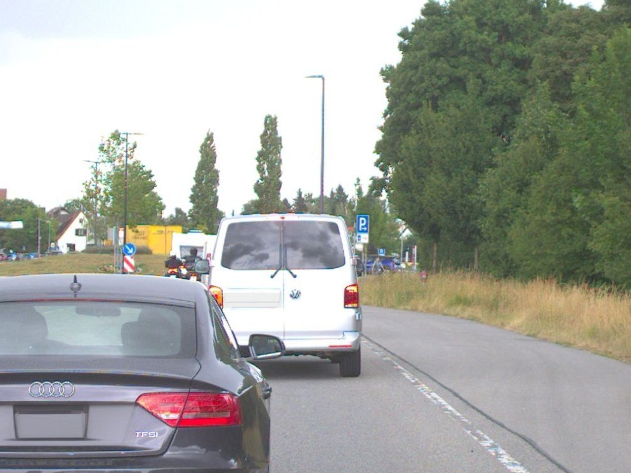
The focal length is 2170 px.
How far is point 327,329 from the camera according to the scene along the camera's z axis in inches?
993

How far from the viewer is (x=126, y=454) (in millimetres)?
8861

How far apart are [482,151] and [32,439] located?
234 feet

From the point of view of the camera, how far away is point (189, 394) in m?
8.98

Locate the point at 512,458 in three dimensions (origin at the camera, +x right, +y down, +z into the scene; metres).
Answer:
(1.43, 1.60, 15.74)

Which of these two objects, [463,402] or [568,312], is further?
[568,312]

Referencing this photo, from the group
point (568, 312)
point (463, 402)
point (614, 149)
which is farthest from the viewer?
point (614, 149)

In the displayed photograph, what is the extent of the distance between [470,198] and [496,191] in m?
5.91

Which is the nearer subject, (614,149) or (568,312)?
(568,312)

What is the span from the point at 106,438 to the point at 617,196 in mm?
48202

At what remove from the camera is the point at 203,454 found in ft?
29.2

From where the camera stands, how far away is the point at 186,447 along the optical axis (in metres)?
8.90

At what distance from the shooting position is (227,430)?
353 inches

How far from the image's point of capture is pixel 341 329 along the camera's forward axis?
82.8 feet

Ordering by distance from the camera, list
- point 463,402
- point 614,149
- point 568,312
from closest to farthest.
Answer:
point 463,402, point 568,312, point 614,149

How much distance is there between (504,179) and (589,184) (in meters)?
13.3

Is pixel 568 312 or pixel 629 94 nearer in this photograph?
pixel 568 312

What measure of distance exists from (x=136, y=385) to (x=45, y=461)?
492 mm

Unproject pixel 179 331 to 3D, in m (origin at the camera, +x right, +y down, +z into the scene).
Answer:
(-0.58, 0.41, 9.34)

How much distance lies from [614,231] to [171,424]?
49.0 m

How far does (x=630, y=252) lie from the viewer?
56.9m

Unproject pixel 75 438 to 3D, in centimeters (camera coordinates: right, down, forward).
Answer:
(-98, 82, 887)

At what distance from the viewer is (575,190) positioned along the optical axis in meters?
59.9
